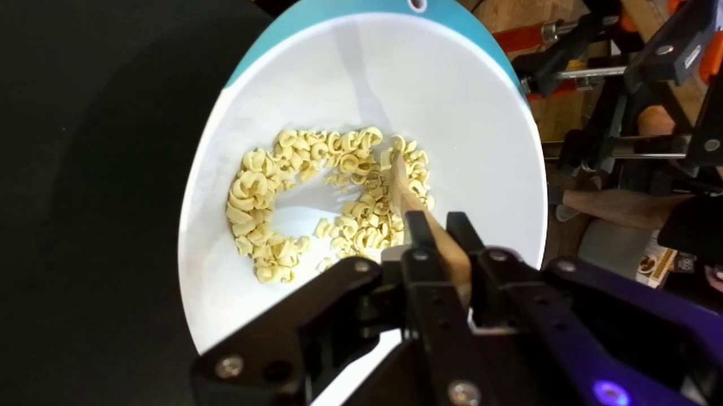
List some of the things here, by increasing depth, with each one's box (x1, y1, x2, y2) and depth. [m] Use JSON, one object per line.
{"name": "orange clamp", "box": [493, 23, 543, 52], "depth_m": 0.389}
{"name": "orange clamp", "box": [526, 80, 577, 100], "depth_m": 0.405}

